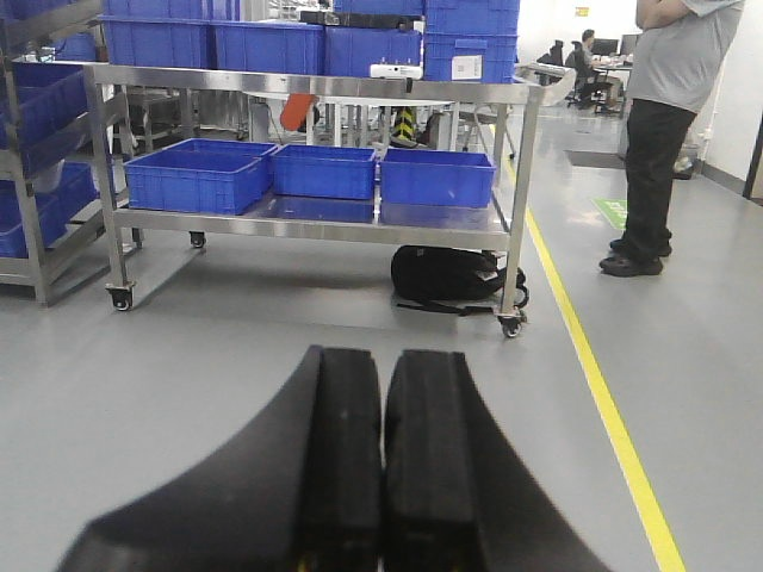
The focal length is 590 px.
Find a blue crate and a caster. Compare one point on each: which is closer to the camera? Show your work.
Blue crate: pixel (417, 178), depth ≈ 228.3 cm
Caster: pixel (197, 243), depth ≈ 280.1 cm
Compare the depths: 228.3 < 280.1
Closer to the camera: blue crate
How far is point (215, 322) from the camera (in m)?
2.110
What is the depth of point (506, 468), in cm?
8.0
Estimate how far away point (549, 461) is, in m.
1.482
